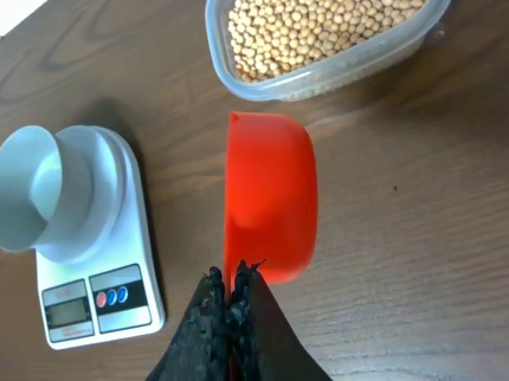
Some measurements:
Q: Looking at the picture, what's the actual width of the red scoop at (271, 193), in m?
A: 0.028
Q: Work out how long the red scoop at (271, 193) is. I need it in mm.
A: 53
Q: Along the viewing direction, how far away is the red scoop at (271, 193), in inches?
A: 4.4
